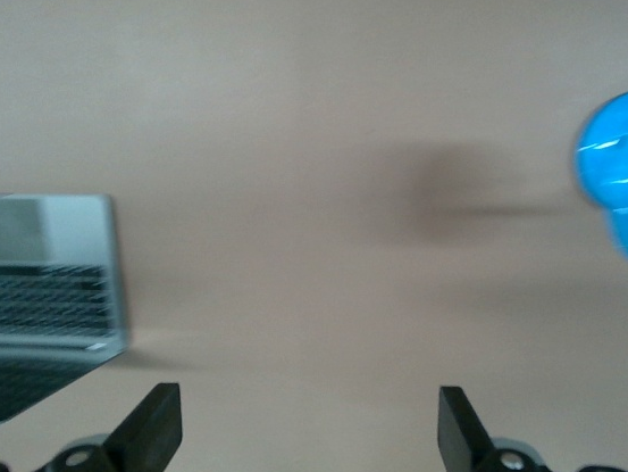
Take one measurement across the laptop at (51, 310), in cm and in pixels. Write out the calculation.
True size ≈ 24.0 cm
Endpoints: (51, 195), (51, 392)
Size in pixels = 392 - 195 = 197 px
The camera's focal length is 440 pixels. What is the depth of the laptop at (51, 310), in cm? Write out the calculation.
Depth = focal length * true size / size in pixels = 440 * 24.0 / 197 = 53.6 cm
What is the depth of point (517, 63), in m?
0.486
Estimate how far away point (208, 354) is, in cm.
59.6
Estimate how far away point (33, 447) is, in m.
0.652
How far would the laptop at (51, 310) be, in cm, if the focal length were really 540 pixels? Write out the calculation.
Depth = focal length * true size / size in pixels = 540 * 24.0 / 197 = 65.8 cm
